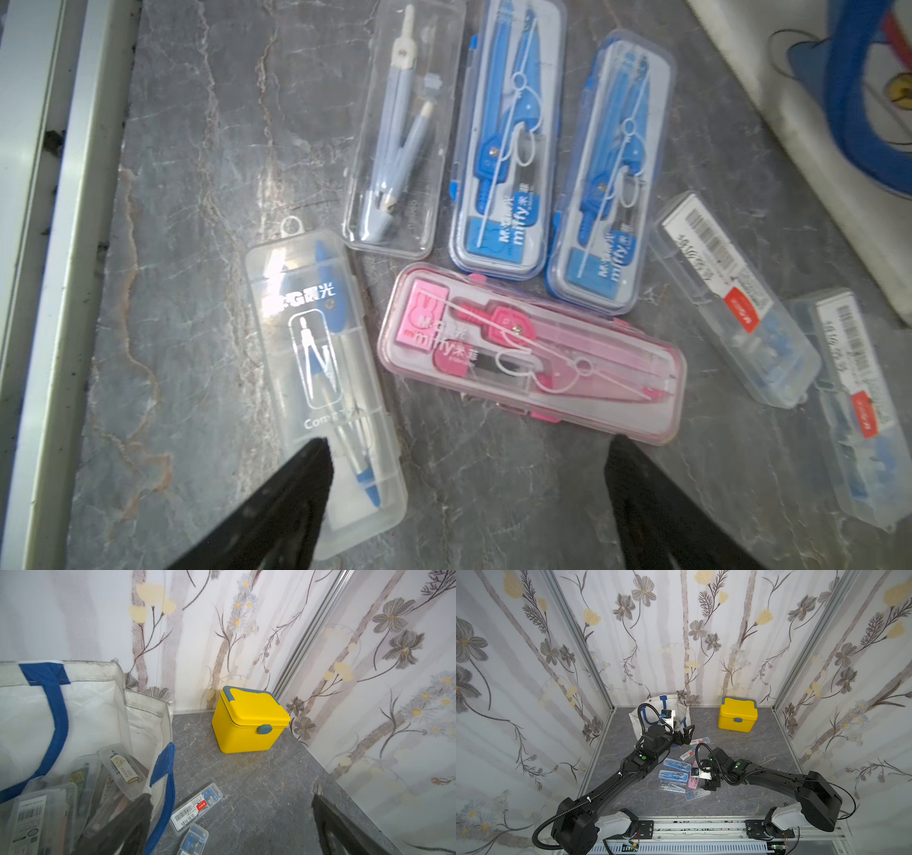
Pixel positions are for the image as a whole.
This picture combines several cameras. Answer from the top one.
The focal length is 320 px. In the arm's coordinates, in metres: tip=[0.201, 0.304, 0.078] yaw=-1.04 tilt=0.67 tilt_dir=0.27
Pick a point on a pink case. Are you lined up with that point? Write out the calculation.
Pink case: pixel (533, 355)
Where the gripper would land if lowered vertically: (436, 411)
Offset right in the image ≈ 0.045 m
Offset up in the image ≈ 0.026 m
Image right, in the arm's axes = (cos(yaw), sin(yaw)) = (cos(-1.04), sin(-1.04)) = (0.506, -0.862)
Image up, in the arm's axes = (-sin(yaw), cos(yaw)) = (0.862, 0.506)
Move = offset right × image right + offset up × image up = 0.045 × (0.506, -0.862) + 0.026 × (0.862, 0.506) = (0.045, -0.026) m
New position = tip + move = (0.201, 0.304) + (0.045, -0.026) = (0.246, 0.278) m
Length of the move = √(0.045² + (-0.026)²) = 0.052 m
Lined up (within 0.02 m)? 0.052 ≥ 0.02, so no
